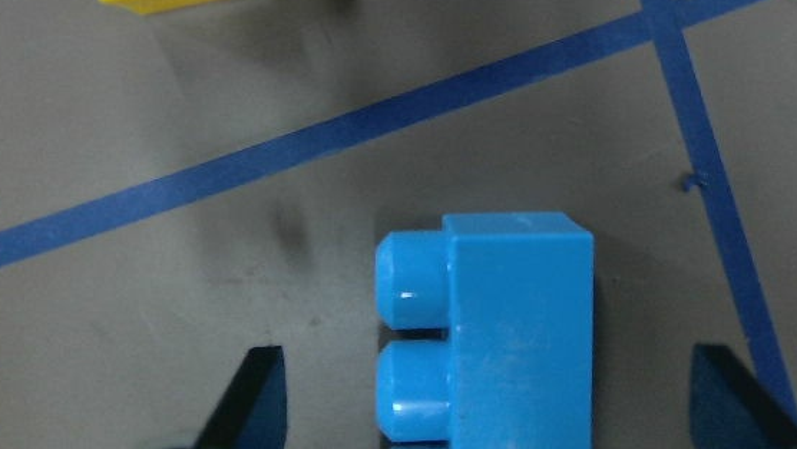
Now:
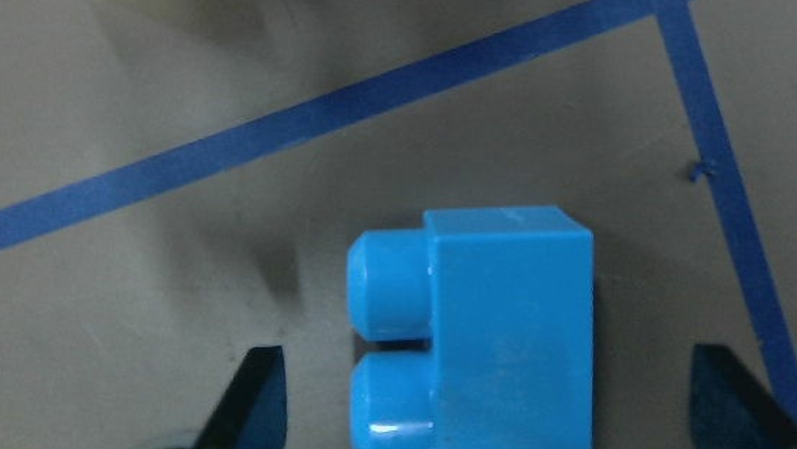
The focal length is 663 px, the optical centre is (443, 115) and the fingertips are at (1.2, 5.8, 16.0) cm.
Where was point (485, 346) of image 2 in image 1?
[497, 335]
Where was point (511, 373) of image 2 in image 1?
[519, 359]
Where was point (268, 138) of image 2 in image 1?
[306, 148]
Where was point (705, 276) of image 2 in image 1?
[697, 277]
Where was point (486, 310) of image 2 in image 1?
[498, 303]
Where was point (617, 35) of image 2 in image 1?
[618, 58]
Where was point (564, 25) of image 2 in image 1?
[570, 49]
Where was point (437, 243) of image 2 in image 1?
[455, 242]
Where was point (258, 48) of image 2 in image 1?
[298, 68]
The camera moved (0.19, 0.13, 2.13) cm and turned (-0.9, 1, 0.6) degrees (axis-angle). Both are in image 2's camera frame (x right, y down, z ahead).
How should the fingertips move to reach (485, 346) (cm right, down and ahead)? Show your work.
Match in image 1: (497, 335)
Lens distortion: small
With the camera's turn undone = (497, 335) rotated by (0.9, -1, -0.6) degrees = (487, 323)
Shift in y = 323 - 346 = -23 px
Pixels from centre = 323 - 115 = 208 px
Depth = (focal length × move down - pixels from centre × move ahead) / shift = (663 × 0.13 - 208 × 2.13) / (-23) = (86.19 - 443.04) / (-23) = -356.85 / (-23) = 15.5 cm
Right of the camera = (x - centre x) × depth / focal length = (485 - 443) × 15.5 / 663 = 1.0 cm
Down from the camera = (y - centre y) × depth / focal length = (346 - 115) × 15.5 / 663 = 5.4 cm
Offset = (right, down, depth) - fingertips = (1.0, 5.4, 15.5) - (1.2, 5.8, 16.0) = (-0.2, -0.4, -0.5) cm
Between the fingers? yes
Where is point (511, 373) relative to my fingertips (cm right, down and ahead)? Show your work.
Match in image 1: (519, 359)
Lens distortion: small
With the camera's turn undone = (519, 359) rotated by (0.9, -1, -0.6) degrees = (509, 346)
Shift in y = 346 - 373 = -27 px
Pixels from centre = 346 - 115 = 231 px
Depth = (focal length × move down - pixels from centre × move ahead) / shift = (663 × 0.13 - 231 × 2.13) / (-27) = (86.19 - 492.03) / (-27) = -405.84 / (-27) = 15.0 cm
Right of the camera = (x - centre x) × depth / focal length = (511 - 443) × 15.0 / 663 = 1.5 cm
Down from the camera = (y - centre y) × depth / focal length = (373 - 115) × 15.0 / 663 = 5.8 cm
Offset = (right, down, depth) - fingertips = (1.5, 5.8, 15.0) - (1.2, 5.8, 16.0) = (0.3, 0.0, -1.0) cm
Between the fingers? yes
